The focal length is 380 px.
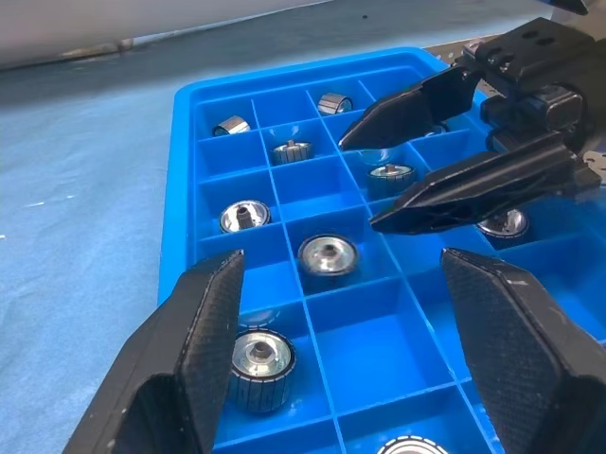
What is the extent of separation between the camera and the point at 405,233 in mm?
161

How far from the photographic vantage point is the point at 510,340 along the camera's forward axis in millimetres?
70

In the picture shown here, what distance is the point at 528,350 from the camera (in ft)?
0.213

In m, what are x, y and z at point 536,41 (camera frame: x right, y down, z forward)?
(0.095, -0.077, 0.146)

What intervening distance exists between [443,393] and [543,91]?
4.96 inches

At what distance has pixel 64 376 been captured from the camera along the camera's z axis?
202 mm

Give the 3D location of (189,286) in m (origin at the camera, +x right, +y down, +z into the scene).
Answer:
(-0.024, 0.012, 0.077)

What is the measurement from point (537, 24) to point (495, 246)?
0.385 ft

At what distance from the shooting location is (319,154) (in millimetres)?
302

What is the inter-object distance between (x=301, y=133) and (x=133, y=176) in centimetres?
16.0

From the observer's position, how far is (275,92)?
330 mm

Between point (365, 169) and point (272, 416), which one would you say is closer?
point (272, 416)

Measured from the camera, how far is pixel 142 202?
30.5 cm

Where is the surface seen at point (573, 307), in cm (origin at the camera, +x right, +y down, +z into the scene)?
(14.6, 4.1, 19.5)

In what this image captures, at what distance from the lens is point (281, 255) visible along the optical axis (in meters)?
0.235

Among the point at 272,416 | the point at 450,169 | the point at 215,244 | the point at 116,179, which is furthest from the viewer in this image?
the point at 116,179

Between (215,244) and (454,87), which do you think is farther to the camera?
(215,244)

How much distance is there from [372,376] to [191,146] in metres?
0.197

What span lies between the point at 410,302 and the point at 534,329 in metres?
0.117

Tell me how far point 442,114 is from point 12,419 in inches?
10.86

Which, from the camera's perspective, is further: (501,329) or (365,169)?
(365,169)

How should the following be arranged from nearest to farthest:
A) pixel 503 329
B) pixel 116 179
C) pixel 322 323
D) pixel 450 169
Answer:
pixel 503 329 → pixel 450 169 → pixel 322 323 → pixel 116 179

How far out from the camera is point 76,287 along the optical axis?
0.247 meters
